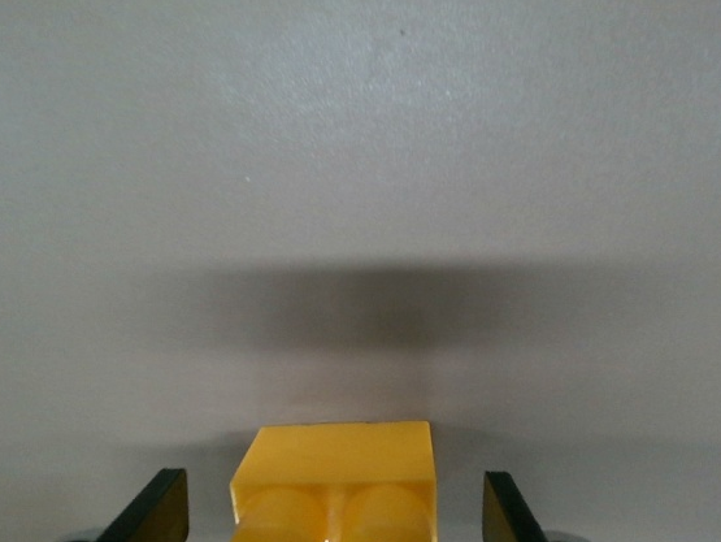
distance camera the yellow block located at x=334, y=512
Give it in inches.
5.7in
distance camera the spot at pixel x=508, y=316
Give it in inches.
6.7in
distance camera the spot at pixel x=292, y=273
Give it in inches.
6.8in
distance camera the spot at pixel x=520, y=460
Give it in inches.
7.1in
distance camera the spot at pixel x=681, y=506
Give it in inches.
7.0in
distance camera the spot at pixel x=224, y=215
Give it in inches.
6.8in
